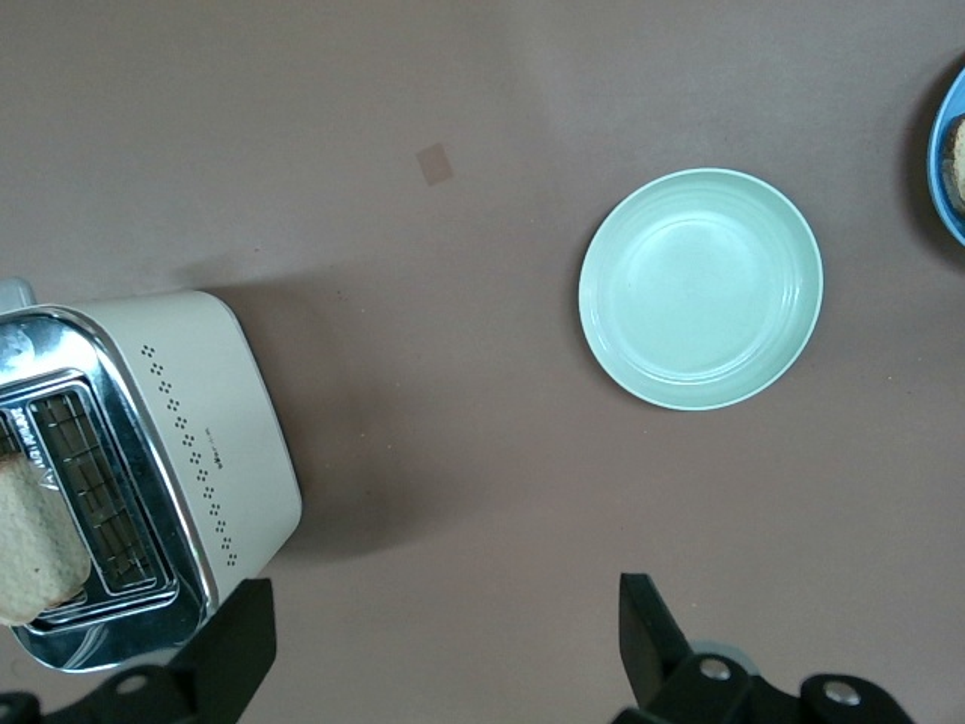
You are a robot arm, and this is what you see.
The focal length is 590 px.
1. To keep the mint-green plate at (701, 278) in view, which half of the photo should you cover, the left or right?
Left
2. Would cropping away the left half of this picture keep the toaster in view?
No
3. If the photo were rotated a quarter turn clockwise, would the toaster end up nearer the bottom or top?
Top
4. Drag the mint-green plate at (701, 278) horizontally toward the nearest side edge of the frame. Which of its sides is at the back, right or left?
Left
